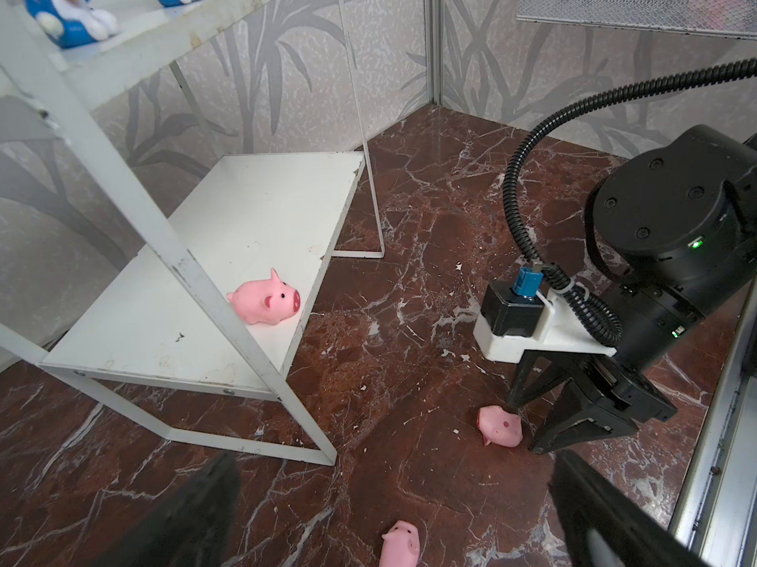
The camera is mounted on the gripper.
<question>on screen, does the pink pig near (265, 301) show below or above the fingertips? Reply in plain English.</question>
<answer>In the photo, the pink pig near (265, 301) is above the fingertips.</answer>
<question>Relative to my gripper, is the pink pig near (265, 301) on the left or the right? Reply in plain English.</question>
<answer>Measured against the claw, the pink pig near (265, 301) lies left.</answer>
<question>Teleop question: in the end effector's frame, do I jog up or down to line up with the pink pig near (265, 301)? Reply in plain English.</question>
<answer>To aim directly at the pink pig near (265, 301), the end effector must shift, in its own frame, down.</answer>
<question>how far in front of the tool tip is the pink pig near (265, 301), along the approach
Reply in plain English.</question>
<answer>Projected onto the approach axis, the distance from the fingertips to the pink pig near (265, 301) comes to 14.1 centimeters.</answer>
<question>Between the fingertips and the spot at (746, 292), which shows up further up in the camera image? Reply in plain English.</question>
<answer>The spot at (746, 292) is further up in the camera image.</answer>
